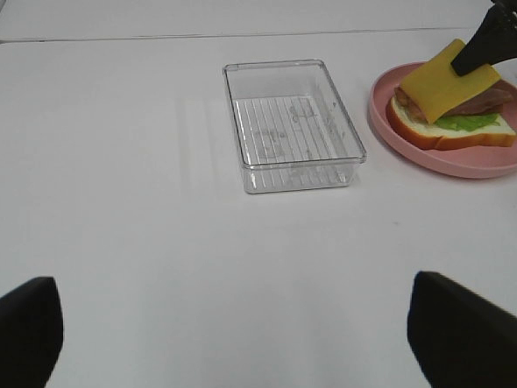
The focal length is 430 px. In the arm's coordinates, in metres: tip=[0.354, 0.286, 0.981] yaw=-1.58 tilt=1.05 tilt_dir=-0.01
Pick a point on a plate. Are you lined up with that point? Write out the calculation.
Plate: at (447, 162)
Spot straight below the gripper: below the picture
Error right in the picture ≈ 0.244 m
Error up in the picture ≈ 0.281 m
Picture right, in the arm's axes = (cos(yaw), sin(yaw)) = (cos(-1.58), sin(-1.58)) = (-0.009, -1.000)
Picture up, in the arm's axes = (-sin(yaw), cos(yaw)) = (1.000, -0.009)
Move = error right * picture right + error up * picture up = 0.244 * (-0.009, -1.000) + 0.281 * (1.000, -0.009) = (0.279, -0.247) m
Goal = tip + move = (0.354, 0.286) + (0.279, -0.247) = (0.633, 0.039) m
Length of the move = sqrt(0.279^2 + (-0.247)^2) = 0.373 m
Lined up (within 0.02 m)? 0.373 >= 0.02, so no
